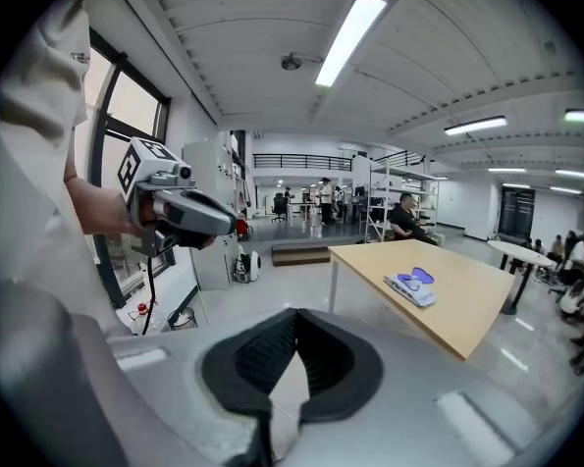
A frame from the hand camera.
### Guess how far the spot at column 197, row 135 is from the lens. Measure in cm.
179.1 cm

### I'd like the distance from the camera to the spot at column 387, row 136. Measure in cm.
290.9 cm

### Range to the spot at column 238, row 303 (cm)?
161.4 cm

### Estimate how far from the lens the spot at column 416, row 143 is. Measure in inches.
117.9 in

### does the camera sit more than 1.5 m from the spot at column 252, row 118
yes

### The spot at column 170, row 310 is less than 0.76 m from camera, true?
no

